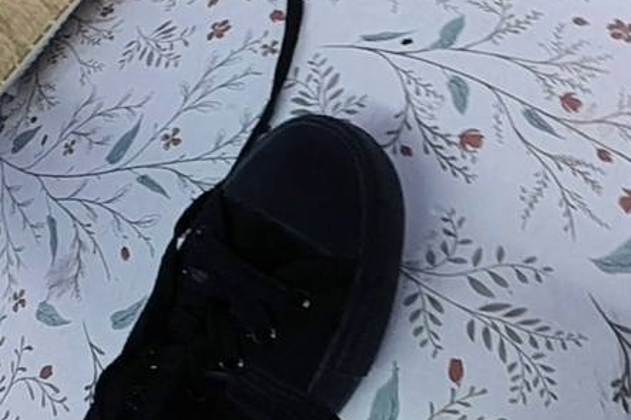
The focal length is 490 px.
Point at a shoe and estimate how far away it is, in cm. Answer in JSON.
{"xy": [259, 328], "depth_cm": 16.3}
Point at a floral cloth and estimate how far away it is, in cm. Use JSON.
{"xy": [576, 74], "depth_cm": 21.3}
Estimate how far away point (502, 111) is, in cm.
21.5
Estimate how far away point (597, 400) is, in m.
0.167
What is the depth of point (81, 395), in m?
0.218
